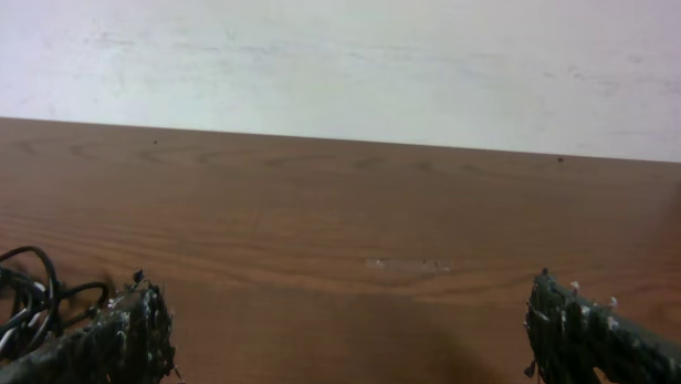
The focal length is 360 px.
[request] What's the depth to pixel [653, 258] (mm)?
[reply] 382mm
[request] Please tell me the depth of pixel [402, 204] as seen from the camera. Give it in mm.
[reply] 452mm
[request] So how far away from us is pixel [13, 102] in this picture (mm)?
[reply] 619mm
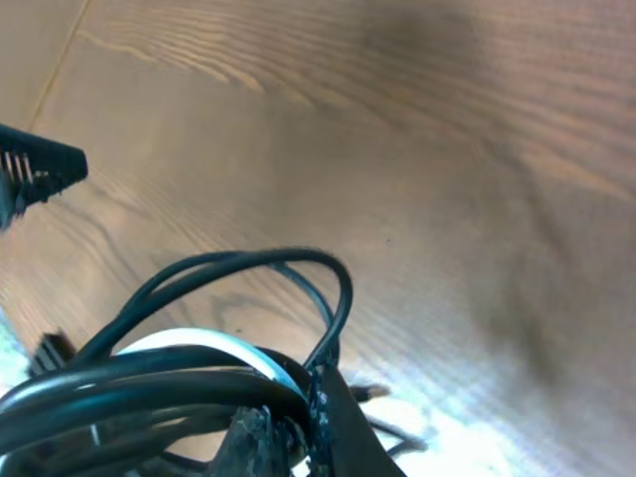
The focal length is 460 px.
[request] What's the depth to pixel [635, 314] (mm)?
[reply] 277mm
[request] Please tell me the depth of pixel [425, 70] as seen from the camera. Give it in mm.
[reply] 387mm
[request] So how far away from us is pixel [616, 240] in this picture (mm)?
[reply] 290mm
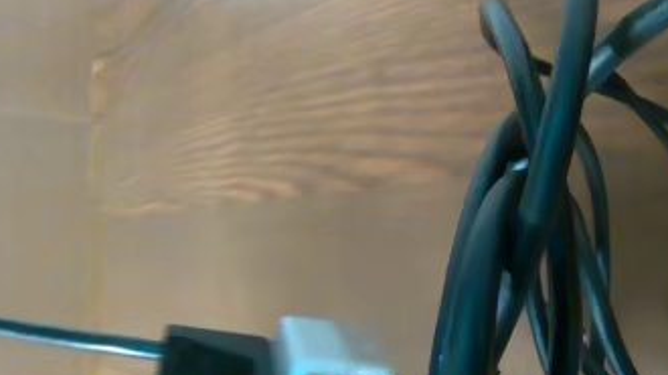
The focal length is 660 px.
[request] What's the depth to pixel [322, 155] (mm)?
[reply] 486mm
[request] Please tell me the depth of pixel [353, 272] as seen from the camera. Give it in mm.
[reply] 449mm
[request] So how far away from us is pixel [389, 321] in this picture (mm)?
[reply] 416mm
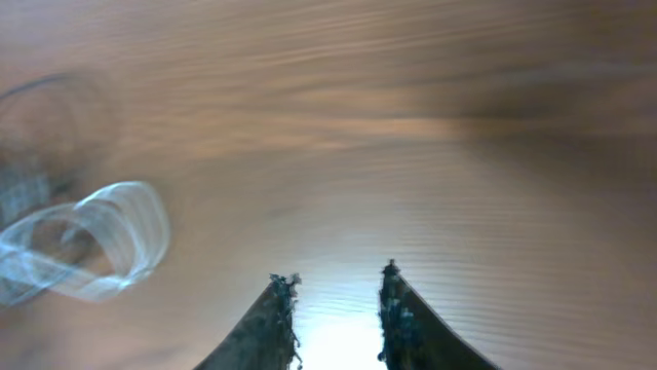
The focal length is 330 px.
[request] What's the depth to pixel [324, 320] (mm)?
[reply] 262mm
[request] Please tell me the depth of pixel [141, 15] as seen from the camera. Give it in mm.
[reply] 348mm
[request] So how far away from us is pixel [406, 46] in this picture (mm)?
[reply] 261mm
